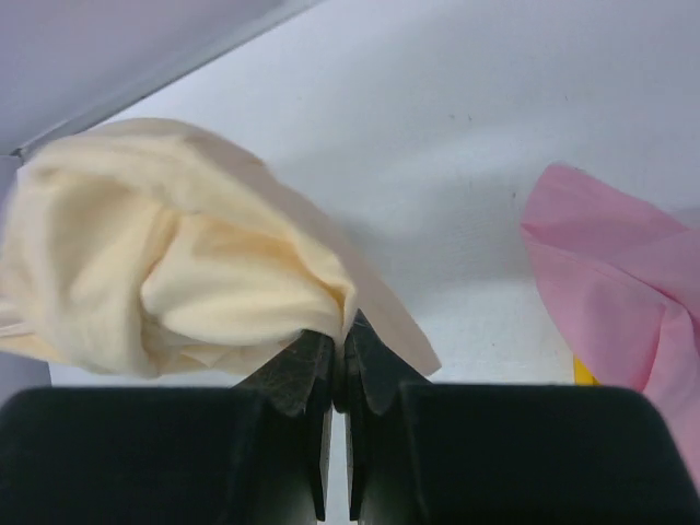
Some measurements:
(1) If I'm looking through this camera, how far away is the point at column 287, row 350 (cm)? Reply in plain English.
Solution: The depth is 10.0 cm.
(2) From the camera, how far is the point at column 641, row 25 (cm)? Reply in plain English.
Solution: It's roughly 32.1 cm from the lens.
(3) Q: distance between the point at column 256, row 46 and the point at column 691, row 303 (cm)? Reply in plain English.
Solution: Looks like 49.2 cm.
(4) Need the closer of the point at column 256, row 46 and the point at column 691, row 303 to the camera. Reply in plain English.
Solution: The point at column 691, row 303 is in front.
